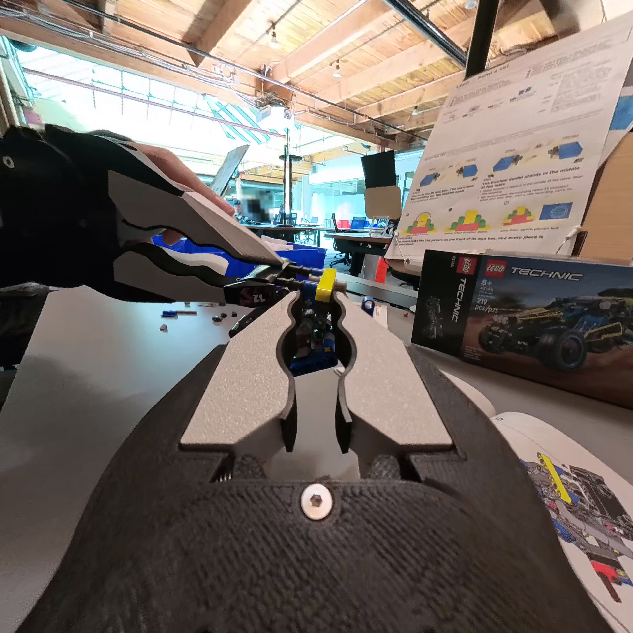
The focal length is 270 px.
sensor-to-point at (368, 257) distance:
2979 millimetres
the point at (195, 300) vs the point at (470, 59) nearer:
The point at (195, 300)
spatial distance the point at (336, 320) to the point at (15, 119):
5796 millimetres
less depth (the point at (38, 520) vs the point at (15, 119)):
The point at (38, 520)
depth of the point at (336, 320):
126 millimetres
the point at (470, 59) distance from the point at (368, 257):
2267 millimetres
